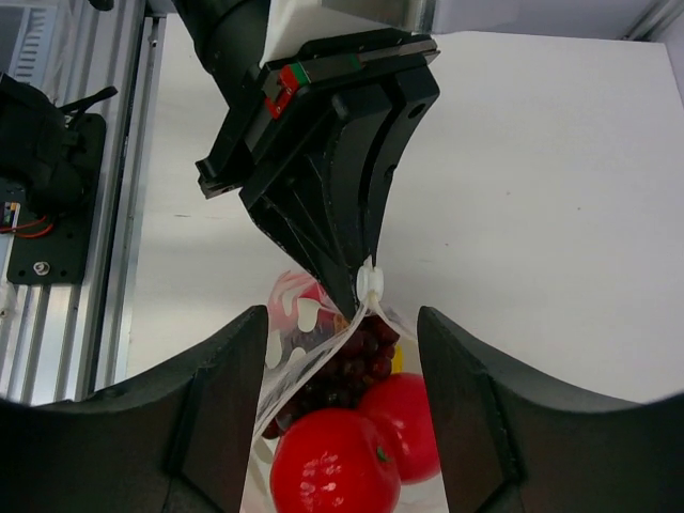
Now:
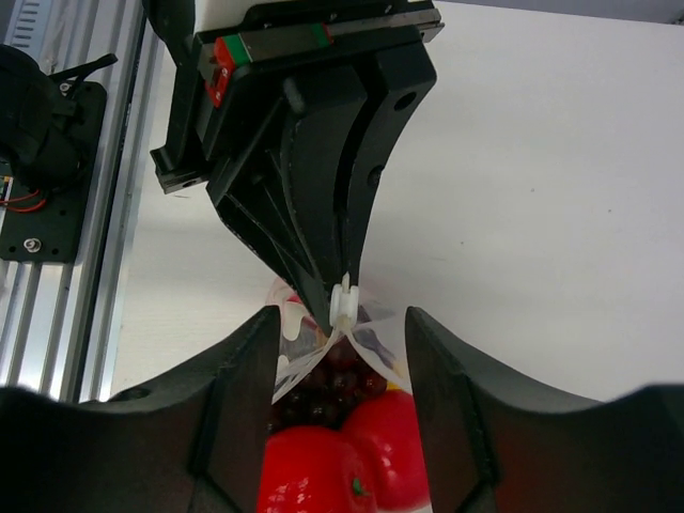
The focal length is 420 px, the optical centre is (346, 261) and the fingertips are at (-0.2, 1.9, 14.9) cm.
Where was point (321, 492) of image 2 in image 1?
[349, 462]
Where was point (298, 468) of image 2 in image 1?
[324, 445]
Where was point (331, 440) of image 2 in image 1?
[352, 417]
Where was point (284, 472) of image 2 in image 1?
[310, 450]
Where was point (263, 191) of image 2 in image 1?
[292, 193]
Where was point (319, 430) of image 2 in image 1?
[339, 410]
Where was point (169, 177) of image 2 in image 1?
[211, 184]
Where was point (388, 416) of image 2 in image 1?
[396, 397]
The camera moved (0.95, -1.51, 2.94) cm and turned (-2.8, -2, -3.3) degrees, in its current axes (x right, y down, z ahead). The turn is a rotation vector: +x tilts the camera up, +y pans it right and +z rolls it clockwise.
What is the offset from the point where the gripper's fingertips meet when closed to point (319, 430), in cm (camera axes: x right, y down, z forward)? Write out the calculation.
Match in image 1: (339, 410)
Lens distortion: small
Corrected for the turn = (339, 410) rotated by (2.8, 2, 3.3) degrees = (346, 387)
Parallax in y = 387 - 430 = -43 px
Pixels from centre = 387 - 261 = 126 px
Depth = (focal length × move down - pixels from centre × move ahead) / parallax = (420 × (-1.51) - 126 × 2.94) / (-43) = (-634.2 - 370.44) / (-43) = -1004.64 / (-43) = 23.4 cm
Right of the camera = (x - centre x) × depth / focal length = (319 - 346) × 23.4 / 420 = -1.5 cm
Down from the camera = (y - centre y) × depth / focal length = (430 - 261) × 23.4 / 420 = 9.4 cm
From the fingertips = (right, down, depth) - fingertips = (-1.5, 9.4, 23.4) - (-0.2, 1.9, 14.9) = (-1.3, 7.5, 8.5) cm
Would the fingertips close on that exact spot? no
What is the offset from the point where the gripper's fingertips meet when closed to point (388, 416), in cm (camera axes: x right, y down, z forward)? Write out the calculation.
Match in image 1: (396, 397)
Lens distortion: small
Corrected for the turn = (396, 397) rotated by (2.8, 2, 3.3) degrees = (403, 378)
Parallax in y = 378 - 416 = -38 px
Pixels from centre = 378 - 261 = 117 px
Depth = (focal length × move down - pixels from centre × move ahead) / parallax = (420 × (-1.51) - 117 × 2.94) / (-38) = (-634.2 - 343.98) / (-38) = -978.18 / (-38) = 25.7 cm
Right of the camera = (x - centre x) × depth / focal length = (388 - 346) × 25.7 / 420 = 2.6 cm
Down from the camera = (y - centre y) × depth / focal length = (416 - 261) × 25.7 / 420 = 9.5 cm
From the fingertips = (right, down, depth) - fingertips = (2.6, 9.5, 25.7) - (-0.2, 1.9, 14.9) = (2.8, 7.6, 10.8) cm
Would the fingertips close on that exact spot? no
